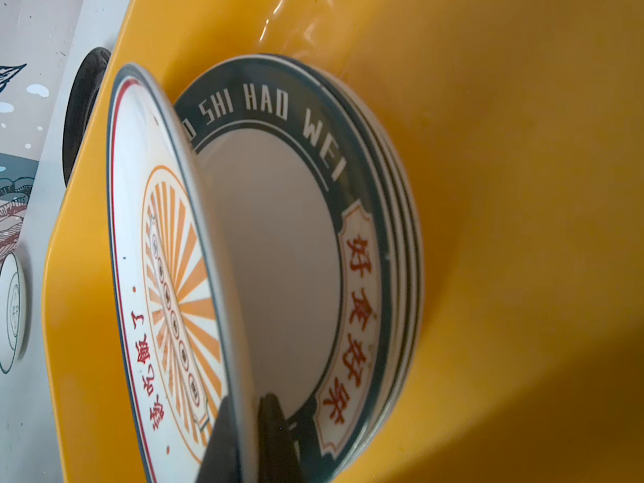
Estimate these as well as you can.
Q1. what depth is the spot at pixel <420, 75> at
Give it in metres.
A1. 0.146 meters.

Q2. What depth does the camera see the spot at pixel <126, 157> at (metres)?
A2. 0.163 meters.

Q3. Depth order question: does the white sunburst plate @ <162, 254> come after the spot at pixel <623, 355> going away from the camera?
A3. Yes.

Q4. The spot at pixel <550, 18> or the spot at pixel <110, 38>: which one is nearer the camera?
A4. The spot at pixel <550, 18>.

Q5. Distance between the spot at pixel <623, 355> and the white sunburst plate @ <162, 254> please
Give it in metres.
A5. 0.163 meters.

